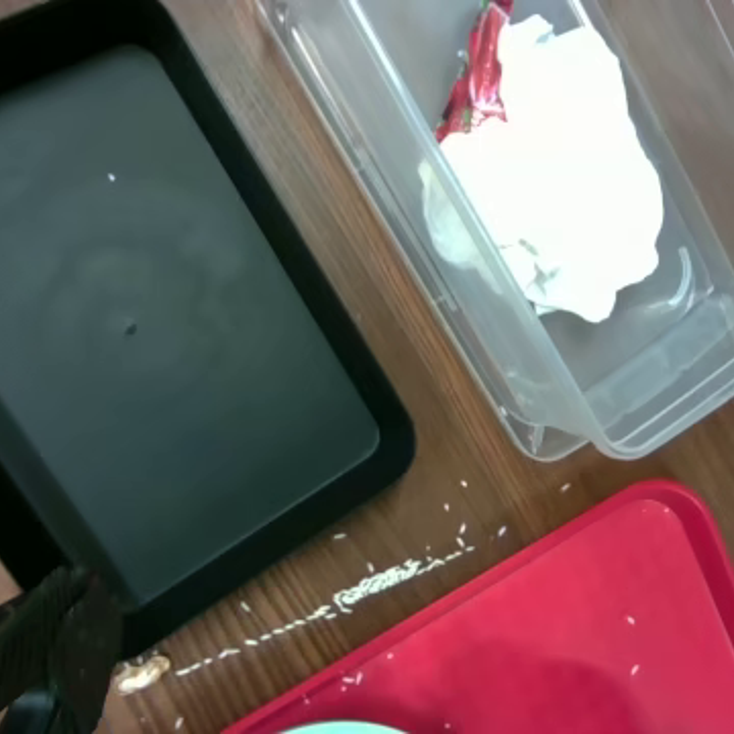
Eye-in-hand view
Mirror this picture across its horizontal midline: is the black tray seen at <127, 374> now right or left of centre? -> left
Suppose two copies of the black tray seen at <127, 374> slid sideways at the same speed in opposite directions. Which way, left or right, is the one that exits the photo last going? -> right
